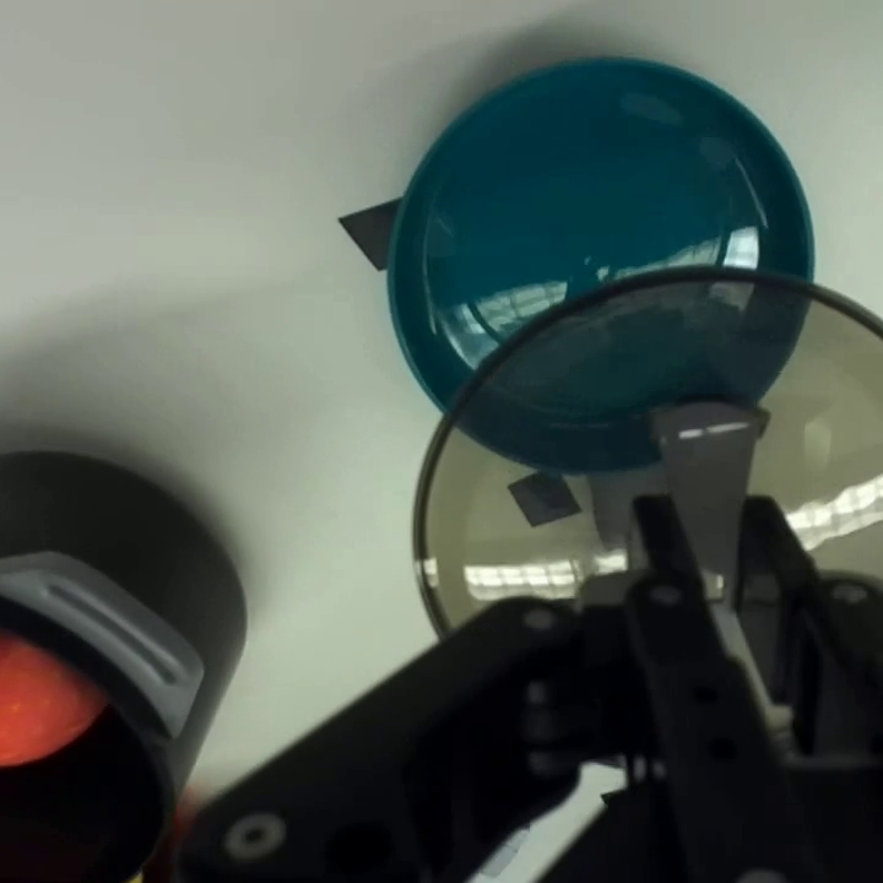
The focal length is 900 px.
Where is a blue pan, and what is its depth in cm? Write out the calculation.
Location: (591, 171)
Endpoints: (389, 276), (772, 138)
Size in pixels = √((772 - 389)² + (276 - 138)²) = 407 px
True size ≈ 10.6 cm
Distance from the camera = focal length · true size / size in pixels = 900 · 10.6 / 407 = 23.4 cm
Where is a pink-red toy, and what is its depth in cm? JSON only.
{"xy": [15, 700], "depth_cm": 26.8}
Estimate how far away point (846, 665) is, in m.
0.111
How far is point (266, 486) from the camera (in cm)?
29.6
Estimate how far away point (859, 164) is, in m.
0.253
